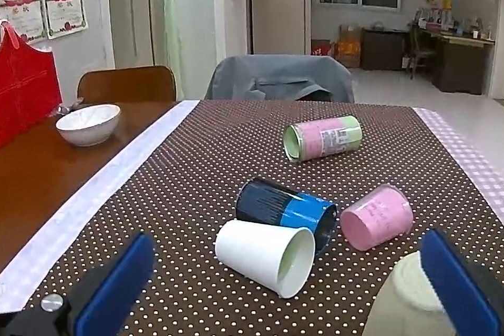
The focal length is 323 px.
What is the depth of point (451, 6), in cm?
422.8
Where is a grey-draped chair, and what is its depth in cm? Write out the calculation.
Pixel: (280, 79)
Opposite edges: (211, 77), (351, 79)
Size in pixels = sqrt((351 - 211)^2 + (79 - 77)^2) = 140 px
Physical size: about 51.0 cm
Depth = focal length * physical size / size in pixels = 323 * 51.0 / 140 = 117.7 cm
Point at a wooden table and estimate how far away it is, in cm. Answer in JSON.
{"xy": [20, 178], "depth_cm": 50.5}
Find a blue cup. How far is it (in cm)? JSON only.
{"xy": [286, 212], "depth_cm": 35.4}
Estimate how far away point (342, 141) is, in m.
0.578
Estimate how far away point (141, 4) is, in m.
2.263
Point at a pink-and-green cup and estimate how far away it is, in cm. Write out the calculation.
Pixel: (322, 135)
Opposite edges: (283, 145), (362, 132)
Size in pixels = sqrt((362 - 283)^2 + (145 - 132)^2) = 80 px
Physical size: about 15.0 cm
Depth = focal length * physical size / size in pixels = 323 * 15.0 / 80 = 60.6 cm
